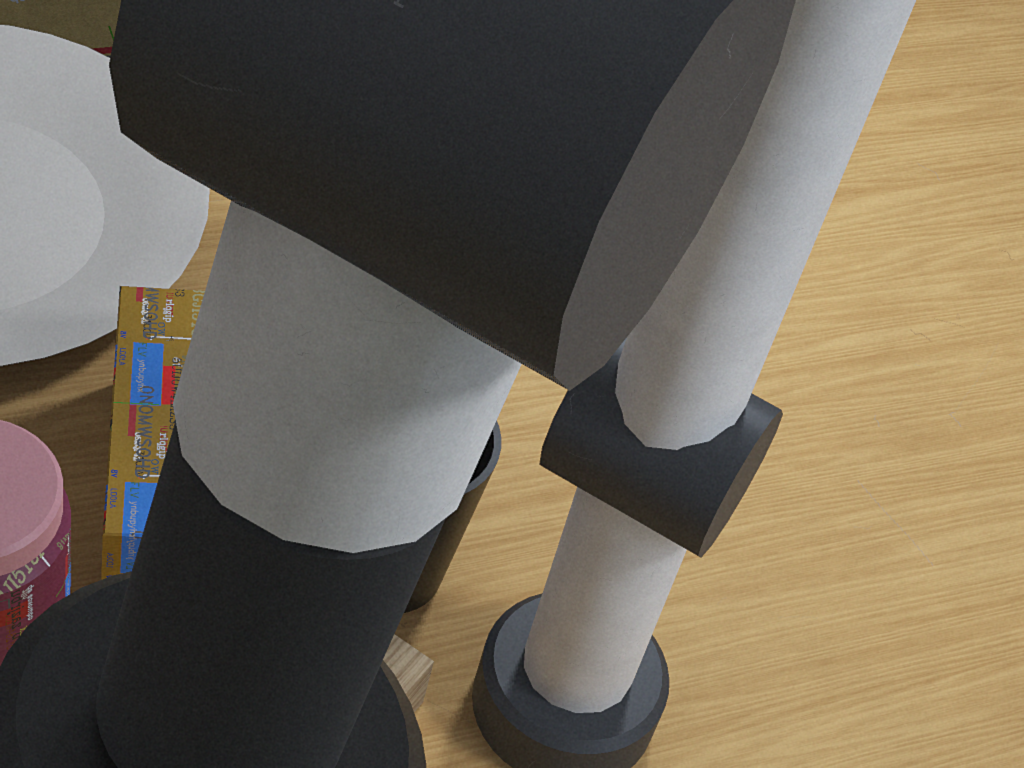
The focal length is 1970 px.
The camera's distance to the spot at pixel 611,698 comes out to 79.0 cm.
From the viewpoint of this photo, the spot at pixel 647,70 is 21.7 cm away.
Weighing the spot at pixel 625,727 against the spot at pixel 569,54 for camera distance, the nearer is the spot at pixel 569,54.
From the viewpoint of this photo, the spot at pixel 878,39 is 54.3 cm away.
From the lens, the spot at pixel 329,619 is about 29.5 cm away.
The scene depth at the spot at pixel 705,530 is 66.9 cm.
